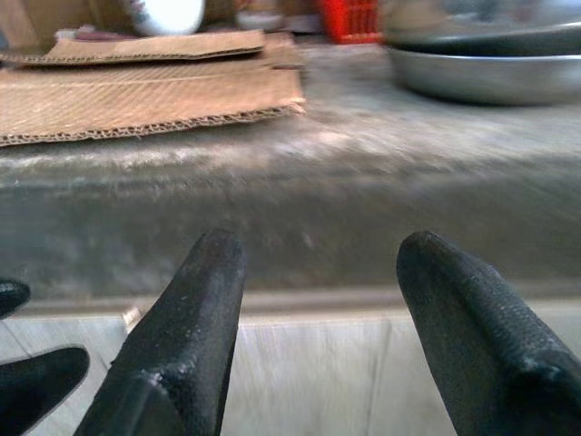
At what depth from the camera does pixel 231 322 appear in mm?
75

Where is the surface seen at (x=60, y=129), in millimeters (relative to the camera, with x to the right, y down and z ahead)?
(-137, -50, 219)

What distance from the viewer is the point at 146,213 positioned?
197 millimetres

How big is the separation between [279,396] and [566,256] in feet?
0.737

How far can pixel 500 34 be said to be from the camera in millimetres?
219

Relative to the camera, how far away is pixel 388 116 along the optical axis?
249 mm

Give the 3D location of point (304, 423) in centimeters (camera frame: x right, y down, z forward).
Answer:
(1.2, 18.1, 31.7)

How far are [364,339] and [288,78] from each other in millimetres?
228

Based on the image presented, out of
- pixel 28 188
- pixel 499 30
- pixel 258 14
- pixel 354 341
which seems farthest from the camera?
pixel 258 14

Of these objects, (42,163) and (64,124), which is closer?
(42,163)

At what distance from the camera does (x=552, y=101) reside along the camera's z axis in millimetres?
225

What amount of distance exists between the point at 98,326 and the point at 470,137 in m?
0.266

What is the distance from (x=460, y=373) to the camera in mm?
68

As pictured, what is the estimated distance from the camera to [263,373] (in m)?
0.276

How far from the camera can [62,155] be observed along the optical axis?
200mm

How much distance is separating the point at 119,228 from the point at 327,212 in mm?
114

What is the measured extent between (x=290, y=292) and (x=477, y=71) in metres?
0.181

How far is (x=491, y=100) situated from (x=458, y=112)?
0.074 feet

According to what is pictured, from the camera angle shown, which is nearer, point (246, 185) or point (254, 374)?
point (246, 185)

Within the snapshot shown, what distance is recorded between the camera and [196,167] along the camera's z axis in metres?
0.194

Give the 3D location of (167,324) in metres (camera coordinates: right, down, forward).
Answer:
(-0.020, 0.019, 0.061)

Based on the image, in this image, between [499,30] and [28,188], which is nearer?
[28,188]

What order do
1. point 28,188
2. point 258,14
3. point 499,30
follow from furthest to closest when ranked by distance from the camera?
point 258,14
point 499,30
point 28,188
